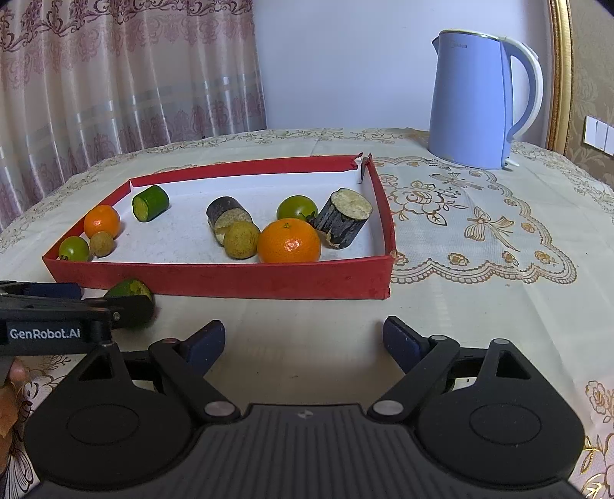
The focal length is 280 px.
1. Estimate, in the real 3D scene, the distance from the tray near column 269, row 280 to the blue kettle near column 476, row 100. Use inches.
Somewhere around 16.3 inches.
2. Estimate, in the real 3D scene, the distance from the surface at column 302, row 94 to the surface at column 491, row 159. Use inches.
Somewhere around 38.4 inches.
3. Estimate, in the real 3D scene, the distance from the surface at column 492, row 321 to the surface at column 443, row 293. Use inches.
Somewhere around 1.6 inches.
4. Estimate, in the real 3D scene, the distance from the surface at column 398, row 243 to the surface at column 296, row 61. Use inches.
Somewhere around 45.4 inches.
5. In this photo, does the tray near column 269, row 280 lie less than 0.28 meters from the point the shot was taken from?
yes
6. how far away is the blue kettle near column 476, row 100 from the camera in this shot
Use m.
The depth is 0.334 meters.
